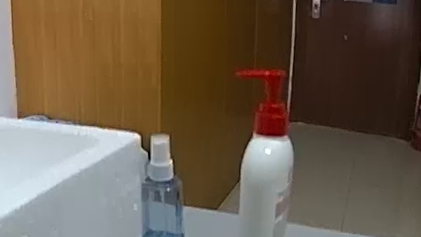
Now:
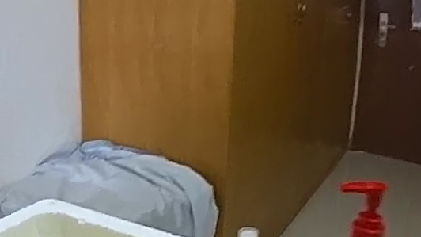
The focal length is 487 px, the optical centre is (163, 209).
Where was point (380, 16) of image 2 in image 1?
out of view
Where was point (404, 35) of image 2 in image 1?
[338, 6]
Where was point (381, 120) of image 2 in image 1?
[317, 90]
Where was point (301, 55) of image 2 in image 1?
[232, 24]
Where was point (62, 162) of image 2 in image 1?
out of view
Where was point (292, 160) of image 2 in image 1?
[228, 128]
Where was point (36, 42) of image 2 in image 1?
out of view
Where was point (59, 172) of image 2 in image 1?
out of view
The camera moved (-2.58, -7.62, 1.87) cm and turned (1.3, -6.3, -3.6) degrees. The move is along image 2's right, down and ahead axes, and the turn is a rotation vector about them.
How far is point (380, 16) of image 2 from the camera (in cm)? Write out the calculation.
In image 1: out of view, so can't triangulate
Depth ≈ 324.1 cm
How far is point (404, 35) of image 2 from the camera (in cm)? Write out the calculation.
In image 1: (338, 6)
Lens distortion: too large to triangulate
Depth ≈ 319.1 cm
